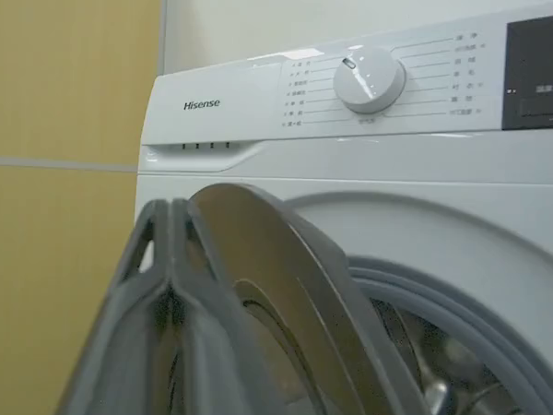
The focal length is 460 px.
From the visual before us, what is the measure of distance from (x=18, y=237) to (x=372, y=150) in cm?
87.6

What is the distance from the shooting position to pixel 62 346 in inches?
42.64

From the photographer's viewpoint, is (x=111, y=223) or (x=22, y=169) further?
(x=111, y=223)

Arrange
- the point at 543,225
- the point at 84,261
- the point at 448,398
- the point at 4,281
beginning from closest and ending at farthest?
the point at 543,225 < the point at 448,398 < the point at 4,281 < the point at 84,261

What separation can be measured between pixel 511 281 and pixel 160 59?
1.141 meters

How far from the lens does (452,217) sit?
0.413m

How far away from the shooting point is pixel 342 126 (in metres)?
0.486

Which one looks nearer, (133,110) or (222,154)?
(222,154)

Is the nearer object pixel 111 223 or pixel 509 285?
pixel 509 285

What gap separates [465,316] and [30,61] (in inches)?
39.25

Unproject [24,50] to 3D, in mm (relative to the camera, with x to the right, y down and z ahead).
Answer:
(-576, -367, 939)

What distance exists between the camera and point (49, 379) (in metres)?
1.058

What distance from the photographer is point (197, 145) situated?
0.575 metres

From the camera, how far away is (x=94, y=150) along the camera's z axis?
3.673ft

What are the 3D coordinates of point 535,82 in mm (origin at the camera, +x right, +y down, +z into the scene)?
(205, -102, 418)

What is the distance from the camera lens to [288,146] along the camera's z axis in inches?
19.74

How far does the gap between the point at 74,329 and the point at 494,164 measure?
1048mm

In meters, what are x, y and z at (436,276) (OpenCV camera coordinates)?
(0.128, 0.056, 0.419)

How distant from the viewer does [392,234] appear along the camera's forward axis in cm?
43.9

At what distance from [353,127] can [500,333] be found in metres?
0.216

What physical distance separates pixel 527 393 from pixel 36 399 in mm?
1068

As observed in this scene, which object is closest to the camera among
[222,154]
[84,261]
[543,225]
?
[543,225]

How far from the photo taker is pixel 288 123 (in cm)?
51.3
